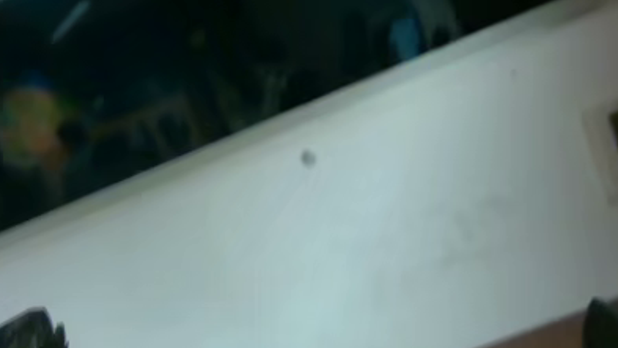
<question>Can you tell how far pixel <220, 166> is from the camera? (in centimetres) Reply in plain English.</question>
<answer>Estimated at 66.3 centimetres.</answer>
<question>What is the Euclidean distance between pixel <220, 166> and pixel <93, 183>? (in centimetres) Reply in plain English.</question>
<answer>Close to 17.5 centimetres.</answer>
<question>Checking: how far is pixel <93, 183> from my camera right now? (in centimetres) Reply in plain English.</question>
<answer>About 67.7 centimetres.</answer>
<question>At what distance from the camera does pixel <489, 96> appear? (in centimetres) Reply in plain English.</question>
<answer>Roughly 63.9 centimetres.</answer>
